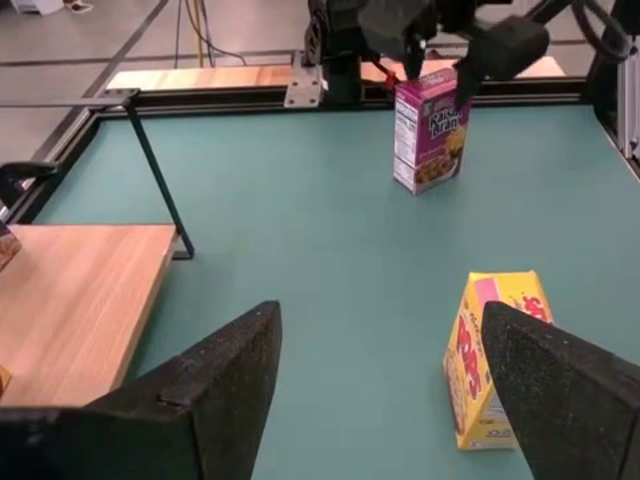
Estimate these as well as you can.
To set a sponge in the opposite half of the image from the part of the yellow cereal box near x=483, y=431, should the robot put it in the left or right half?
left

Would turning the camera to the left make the pink Raisin Bran cereal box near x=430, y=135 drift toward the edge of the frame?
yes

If only the left half of the picture were kept, would the pink Raisin Bran cereal box near x=430, y=135 be cropped out?
yes

